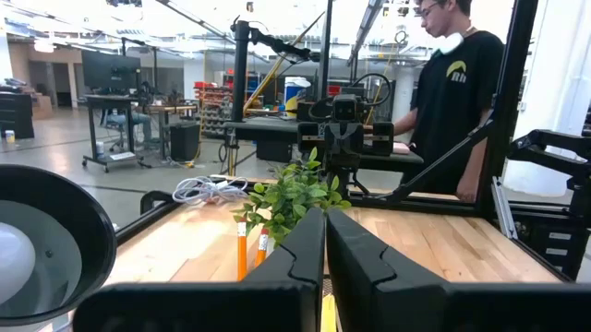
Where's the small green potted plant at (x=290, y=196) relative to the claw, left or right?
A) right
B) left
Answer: B)
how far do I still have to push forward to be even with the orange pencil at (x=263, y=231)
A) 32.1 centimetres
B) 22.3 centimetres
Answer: A)
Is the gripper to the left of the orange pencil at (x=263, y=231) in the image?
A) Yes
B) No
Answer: B)
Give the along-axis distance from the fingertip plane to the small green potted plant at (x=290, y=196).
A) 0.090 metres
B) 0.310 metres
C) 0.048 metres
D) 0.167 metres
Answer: B)
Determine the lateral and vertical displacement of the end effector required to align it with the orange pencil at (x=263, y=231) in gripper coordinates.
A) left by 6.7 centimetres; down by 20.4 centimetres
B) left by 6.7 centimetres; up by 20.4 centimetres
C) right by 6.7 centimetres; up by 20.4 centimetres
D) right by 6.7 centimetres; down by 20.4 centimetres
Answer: A)
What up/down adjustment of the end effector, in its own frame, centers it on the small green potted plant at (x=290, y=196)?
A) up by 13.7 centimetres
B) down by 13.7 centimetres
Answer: B)
